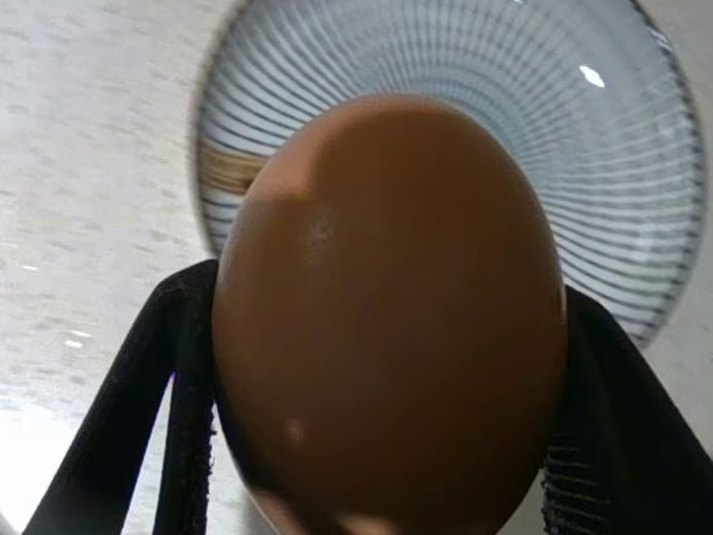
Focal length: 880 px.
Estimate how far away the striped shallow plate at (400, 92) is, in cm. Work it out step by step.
True span ≈ 18.0 cm
Opposite edges: (208, 52), (707, 157)
Span in the image = √((707 - 208)² + (157 - 52)²) = 510 px
Depth = focal length · true span / span in the image = 880 · 18.0 / 510 = 31.1 cm
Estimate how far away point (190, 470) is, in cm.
9.4
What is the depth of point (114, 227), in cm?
31.4
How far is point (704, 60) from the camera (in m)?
0.35
